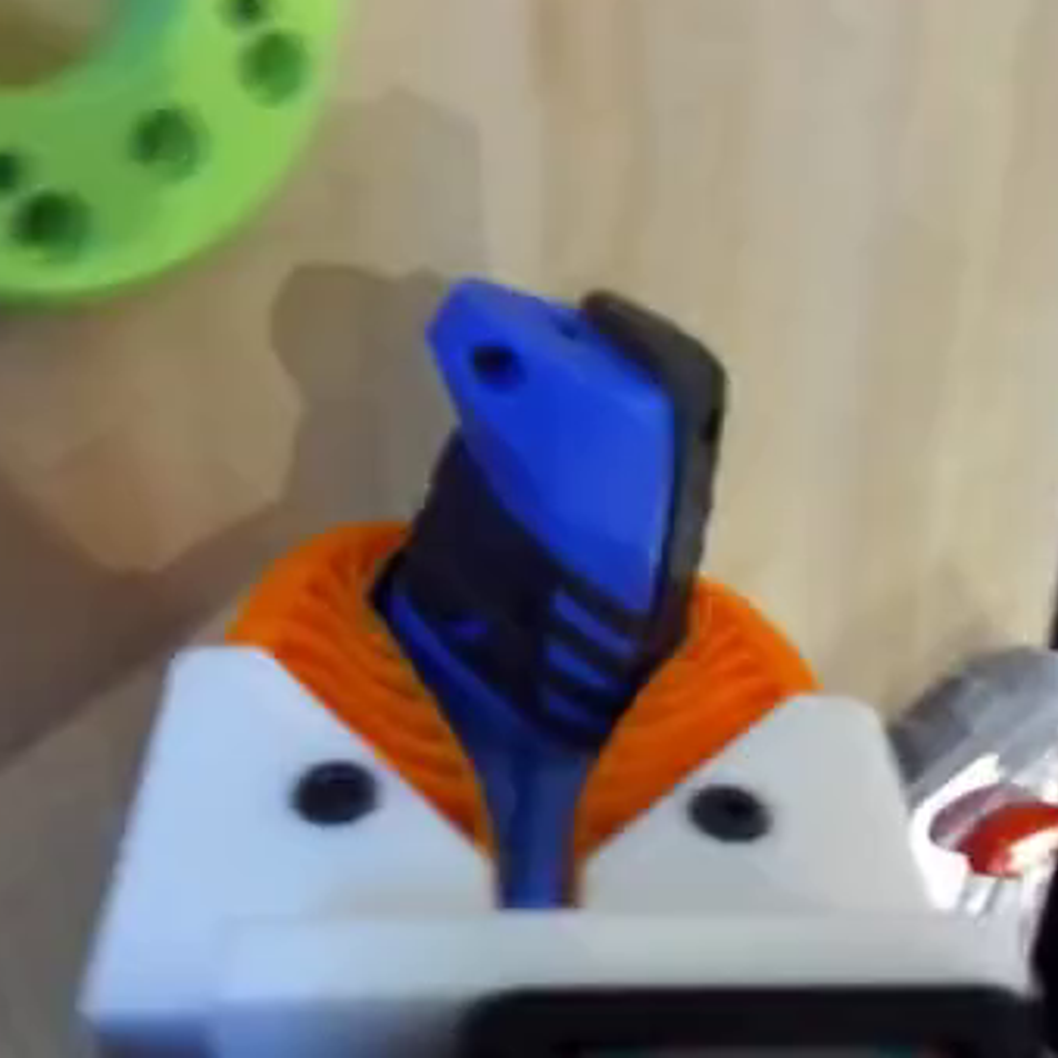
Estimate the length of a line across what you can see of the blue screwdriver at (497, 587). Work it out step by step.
Physical size ≈ 4.7 cm
Edges: (388, 565), (684, 626)
Size in pixels = √((684 - 388)² + (626 - 565)²) = 302 px
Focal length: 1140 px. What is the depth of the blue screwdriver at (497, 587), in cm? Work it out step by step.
Depth = focal length · physical size / size in pixels = 1140 · 4.7 / 302 = 17.7 cm
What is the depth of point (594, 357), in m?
0.169
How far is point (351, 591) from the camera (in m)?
0.174
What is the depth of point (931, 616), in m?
0.435
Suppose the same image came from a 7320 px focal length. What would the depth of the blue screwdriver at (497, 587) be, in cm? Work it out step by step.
Depth = focal length · physical size / size in pixels = 7320 · 4.7 / 302 = 113.9 cm
